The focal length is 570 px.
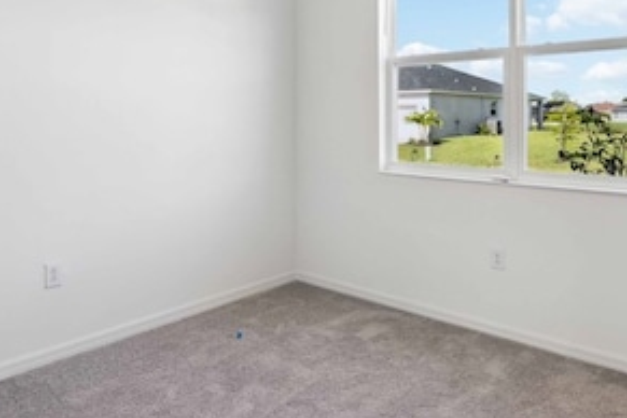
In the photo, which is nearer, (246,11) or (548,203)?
(548,203)

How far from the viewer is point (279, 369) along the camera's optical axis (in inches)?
112

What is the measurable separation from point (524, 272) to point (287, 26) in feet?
7.18

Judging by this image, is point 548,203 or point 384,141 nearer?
point 548,203

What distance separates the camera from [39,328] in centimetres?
289

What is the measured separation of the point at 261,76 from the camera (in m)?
3.74

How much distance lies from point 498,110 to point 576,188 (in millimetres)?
615

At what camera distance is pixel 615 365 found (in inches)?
110

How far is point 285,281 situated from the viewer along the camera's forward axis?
411 centimetres

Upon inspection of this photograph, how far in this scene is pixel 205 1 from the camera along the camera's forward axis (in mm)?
3318

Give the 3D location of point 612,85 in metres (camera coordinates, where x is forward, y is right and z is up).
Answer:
(2.75, 1.49, 0.63)

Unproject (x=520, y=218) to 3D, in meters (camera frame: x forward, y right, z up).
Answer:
(3.01, 1.08, -0.03)

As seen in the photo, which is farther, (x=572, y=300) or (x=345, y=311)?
(x=345, y=311)

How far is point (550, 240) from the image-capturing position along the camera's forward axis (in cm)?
292

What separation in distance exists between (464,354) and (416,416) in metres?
0.65

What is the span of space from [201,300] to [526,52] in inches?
92.8

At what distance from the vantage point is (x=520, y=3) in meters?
2.95

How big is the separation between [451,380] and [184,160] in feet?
6.07

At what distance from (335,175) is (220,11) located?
1297 mm

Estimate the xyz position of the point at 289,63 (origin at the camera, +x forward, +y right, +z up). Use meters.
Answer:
(3.92, -0.17, 1.04)

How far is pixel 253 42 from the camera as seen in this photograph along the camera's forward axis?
3644 mm
